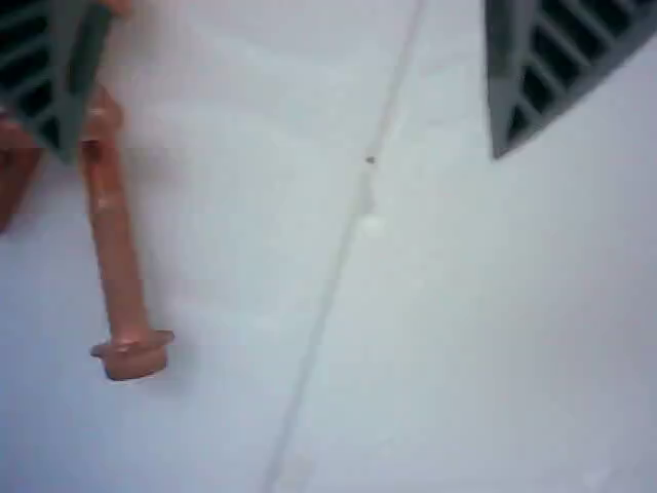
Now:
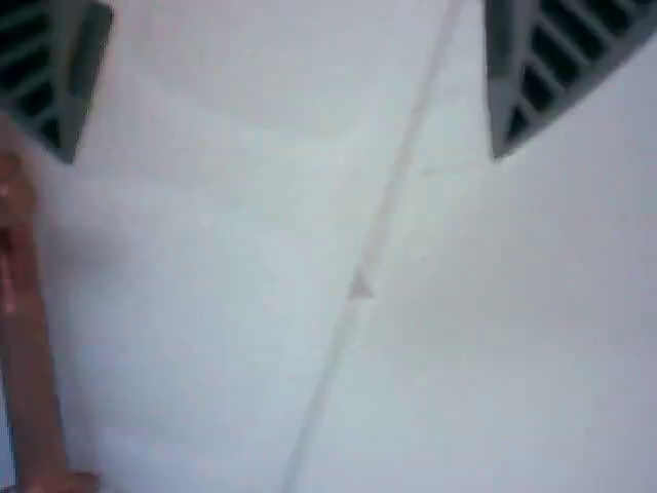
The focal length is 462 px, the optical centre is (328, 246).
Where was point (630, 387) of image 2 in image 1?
[572, 419]
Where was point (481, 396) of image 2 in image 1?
[450, 419]
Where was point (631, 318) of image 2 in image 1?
[575, 362]
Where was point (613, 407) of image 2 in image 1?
[557, 434]
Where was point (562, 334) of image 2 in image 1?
[517, 371]
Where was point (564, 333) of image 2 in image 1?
[519, 371]
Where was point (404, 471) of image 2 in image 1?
[385, 477]
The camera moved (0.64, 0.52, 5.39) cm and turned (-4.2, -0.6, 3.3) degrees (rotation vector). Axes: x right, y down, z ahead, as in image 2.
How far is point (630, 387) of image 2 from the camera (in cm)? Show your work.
Match in image 1: (572, 419)
Lens distortion: small
Without the rotation = (572, 419) rotated by (4.2, 0.6, -3.3) degrees = (581, 368)
Parallax in x = 581 - 630 = -49 px
Pixels from centre = 581 - 328 = 253 px
Depth = (focal length * move right - pixels from centre * move ahead) / parallax = (462 * 0.64 - 253 * 5.39) / (-49) = (295.68 - 1363.67) / (-49) = -1067.99 / (-49) = 21.8 cm
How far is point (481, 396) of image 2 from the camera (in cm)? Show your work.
Match in image 1: (450, 419)
Lens distortion: small
Without the rotation = (450, 419) rotated by (4.2, 0.6, -3.3) degrees = (461, 375)
Parallax in y = 375 - 396 = -21 px
Pixels from centre = 375 - 246 = 129 px
Depth = (focal length * move down - pixels from centre * move ahead) / parallax = (462 * 0.52 - 129 * 5.39) / (-21) = (240.24 - 695.31) / (-21) = -455.07 / (-21) = 21.7 cm
